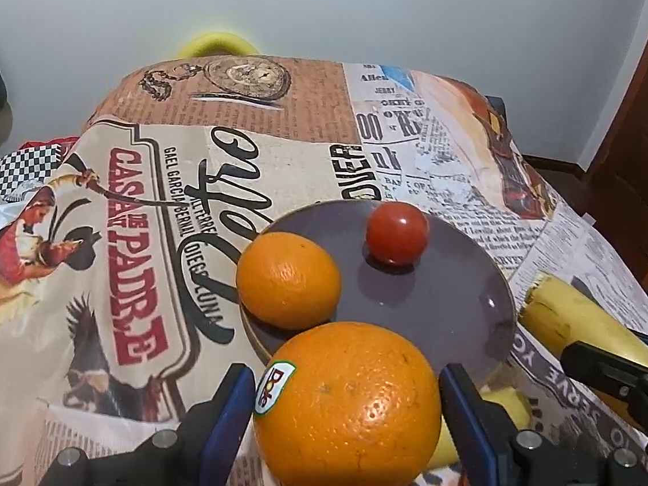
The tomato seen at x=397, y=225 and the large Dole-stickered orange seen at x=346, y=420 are 175 mm apart.
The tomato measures 45 mm across.
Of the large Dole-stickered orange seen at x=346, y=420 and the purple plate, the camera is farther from the purple plate.
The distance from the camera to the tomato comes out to 248 mm.
